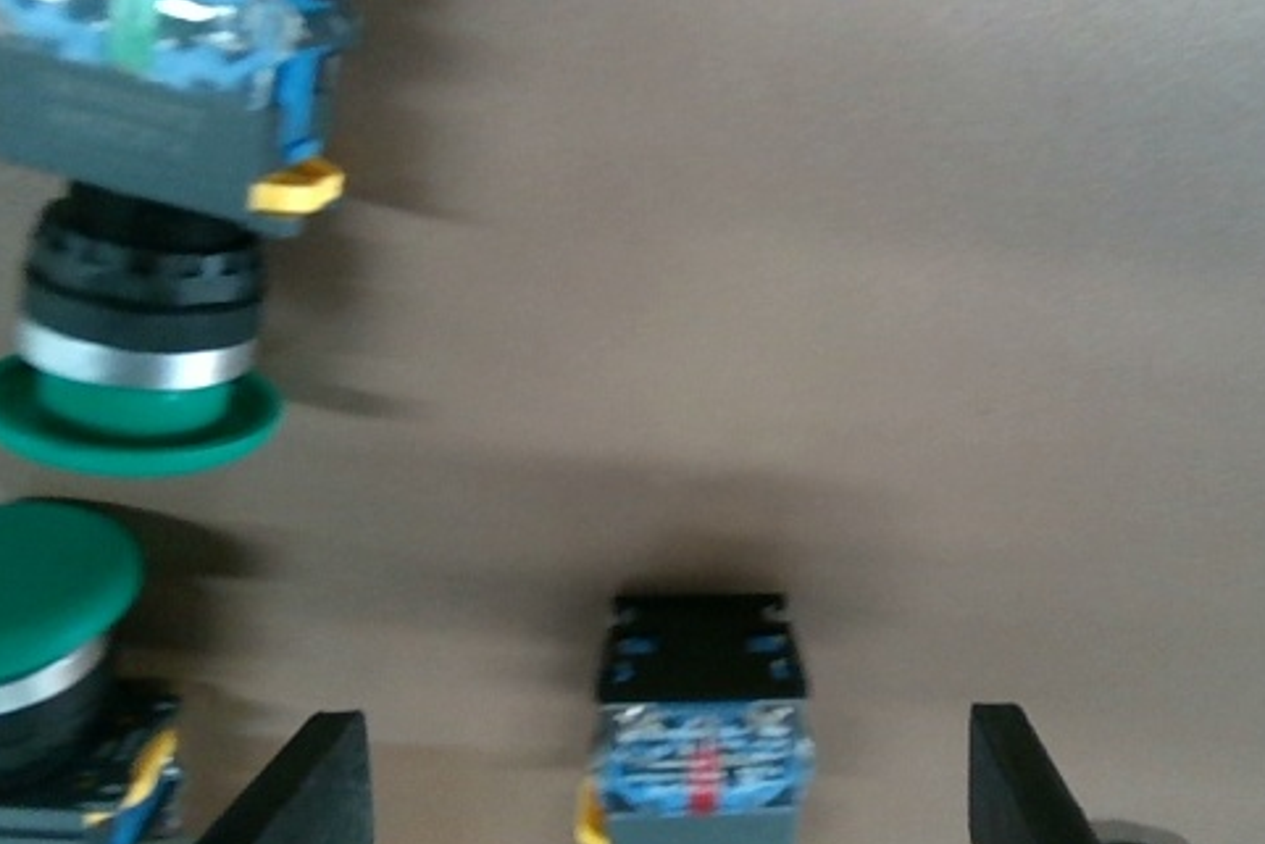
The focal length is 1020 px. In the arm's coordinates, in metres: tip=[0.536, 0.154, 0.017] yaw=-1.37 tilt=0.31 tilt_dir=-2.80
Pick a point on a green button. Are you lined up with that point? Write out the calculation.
Green button: at (3, 585)
Going straight down, the gripper lands at: (676, 726)
Error right in the image ≈ -0.102 m
Error up in the image ≈ 0.028 m
Image right, in the arm's axes = (cos(yaw), sin(yaw)) = (cos(-1.37), sin(-1.37)) = (0.199, -0.980)
Image up, in the arm's axes = (-sin(yaw), cos(yaw)) = (0.980, 0.199)
Move = error right · image right + error up · image up = -0.102 · (0.199, -0.980) + 0.028 · (0.980, 0.199) = (0.007, 0.106) m
New position = tip + move = (0.536, 0.154) + (0.007, 0.106) = (0.543, 0.260) m
Length of the move = √(0.007² + 0.106²) = 0.106 m
Lined up (within 0.02 m)? 0.106 ≥ 0.02, so no
